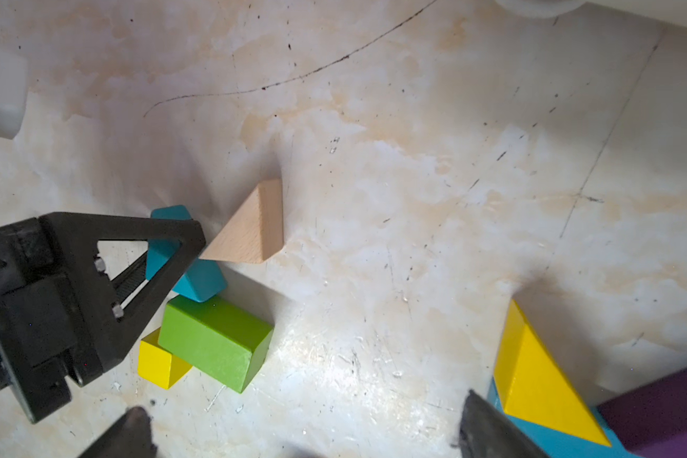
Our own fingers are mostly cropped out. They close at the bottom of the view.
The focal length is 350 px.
- How far ahead of the fingertips is the wooden block located at <250, 239>, measured along the gripper's pointing direction? Roughly is fine.
- Looks like 10 cm.
- Which way should I jog the tool to line it up with the wooden block located at <250, 239>, left or right?
- That's left.
